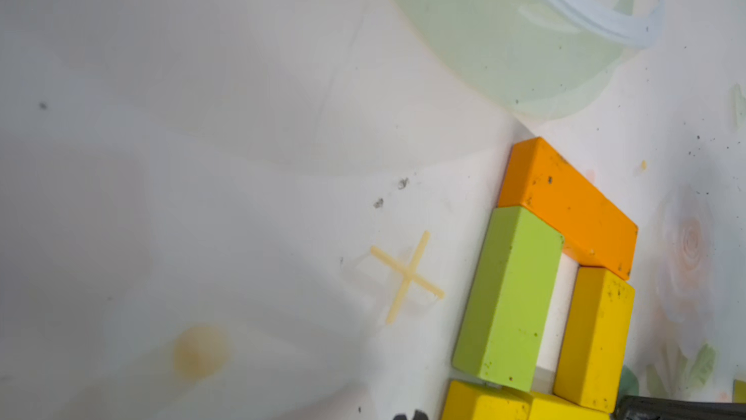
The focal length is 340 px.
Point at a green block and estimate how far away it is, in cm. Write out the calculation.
Position in the image: (503, 324)
Endpoints: (489, 381), (533, 214)
Apparent span = sqrt((533 - 489)^2 + (381 - 214)^2) = 173 px
True span ≈ 6.0 cm
Depth = focal length * true span / apparent span = 340 * 6.0 / 173 = 11.8 cm
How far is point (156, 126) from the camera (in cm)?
7.9
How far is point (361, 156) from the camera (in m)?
0.106
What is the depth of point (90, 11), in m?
0.072
